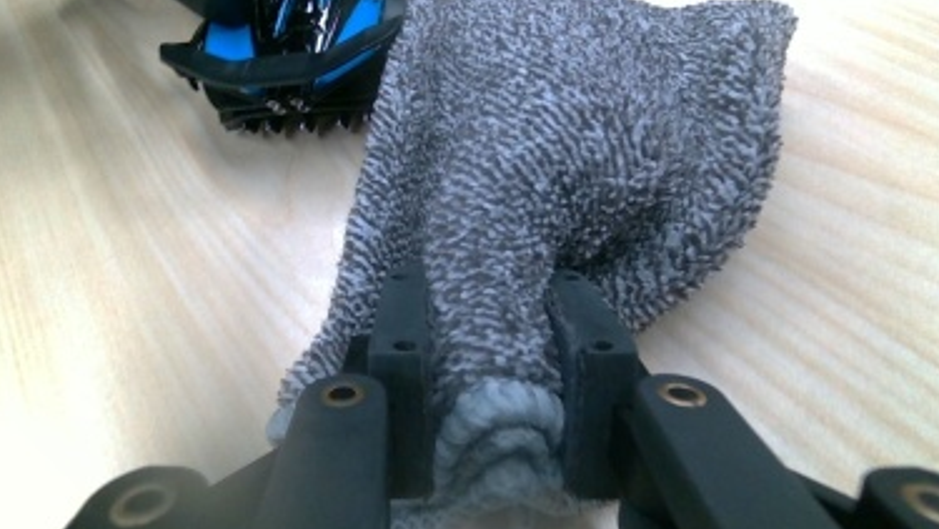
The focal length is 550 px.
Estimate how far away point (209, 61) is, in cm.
14.2
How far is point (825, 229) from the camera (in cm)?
12.7
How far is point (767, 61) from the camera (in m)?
0.099
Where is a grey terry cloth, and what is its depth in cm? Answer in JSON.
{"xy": [574, 146], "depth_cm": 8.9}
